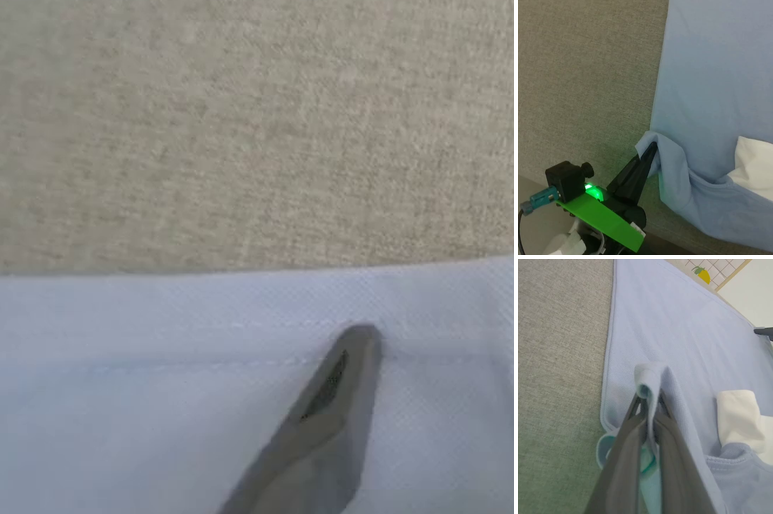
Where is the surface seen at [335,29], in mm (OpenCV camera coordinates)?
(17, -49, 130)

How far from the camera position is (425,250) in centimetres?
10.9

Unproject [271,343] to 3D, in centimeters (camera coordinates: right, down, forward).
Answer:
(0.3, 1.6, 10.9)

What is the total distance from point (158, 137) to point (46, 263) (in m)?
0.032

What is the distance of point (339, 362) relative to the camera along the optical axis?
0.319 feet

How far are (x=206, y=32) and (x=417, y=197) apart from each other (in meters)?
0.059

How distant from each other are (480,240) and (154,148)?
68 mm

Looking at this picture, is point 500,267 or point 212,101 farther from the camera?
point 212,101

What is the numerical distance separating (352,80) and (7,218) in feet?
0.239

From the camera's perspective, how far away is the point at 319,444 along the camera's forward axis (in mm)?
81

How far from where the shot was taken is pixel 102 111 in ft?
0.445

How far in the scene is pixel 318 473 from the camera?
77mm

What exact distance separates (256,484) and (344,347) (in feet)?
0.101

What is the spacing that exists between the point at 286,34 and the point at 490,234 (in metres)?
0.062

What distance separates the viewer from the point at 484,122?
0.377 ft

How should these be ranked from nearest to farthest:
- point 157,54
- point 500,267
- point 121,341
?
point 500,267 < point 121,341 < point 157,54

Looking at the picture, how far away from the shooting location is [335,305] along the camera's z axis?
10.8cm

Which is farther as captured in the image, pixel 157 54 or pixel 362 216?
pixel 157 54

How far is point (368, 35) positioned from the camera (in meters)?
0.128

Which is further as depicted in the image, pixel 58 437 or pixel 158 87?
pixel 158 87

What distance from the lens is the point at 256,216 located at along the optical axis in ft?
0.395

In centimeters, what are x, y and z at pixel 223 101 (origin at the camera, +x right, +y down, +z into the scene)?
(-0.6, -3.2, 13.0)

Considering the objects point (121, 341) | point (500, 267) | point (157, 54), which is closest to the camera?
point (500, 267)
